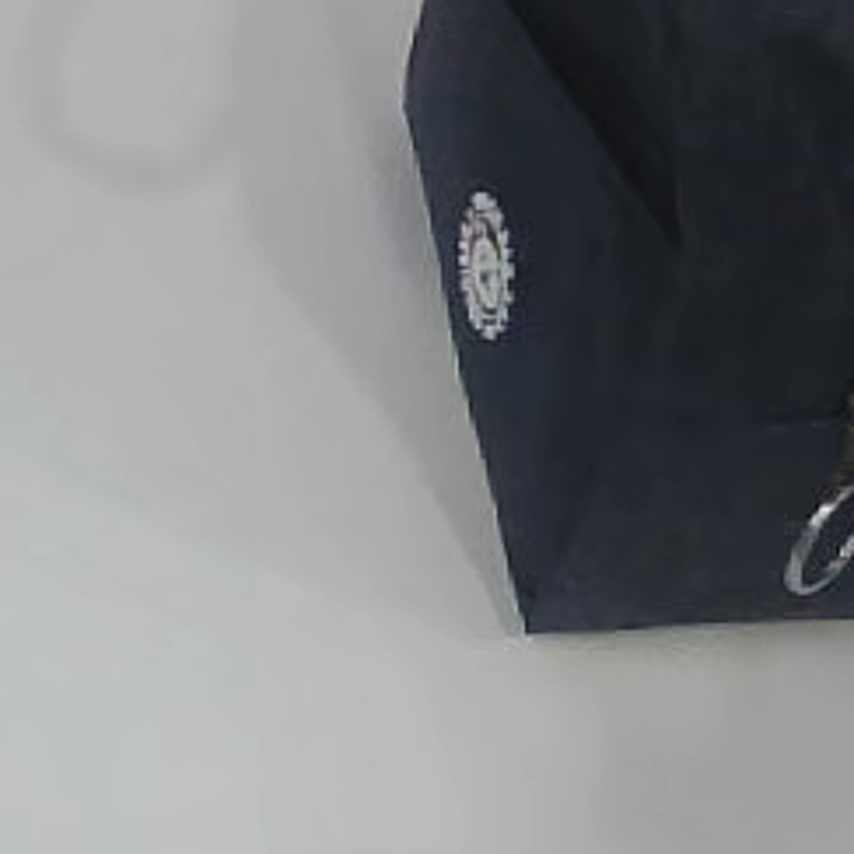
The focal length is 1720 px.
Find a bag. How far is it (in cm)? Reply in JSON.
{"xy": [817, 92], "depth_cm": 29.6}
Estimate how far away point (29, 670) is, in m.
0.42
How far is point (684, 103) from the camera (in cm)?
30.3
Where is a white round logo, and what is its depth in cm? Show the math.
Position in the image: (481, 250)
Edge pixels: (486, 194), (486, 337)
Span in pixels = 337 - 194 = 143 px
Physical span ≈ 3.3 cm
Depth = focal length · physical span / span in pixels = 1720 · 3.3 / 143 = 39.7 cm
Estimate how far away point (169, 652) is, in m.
0.42
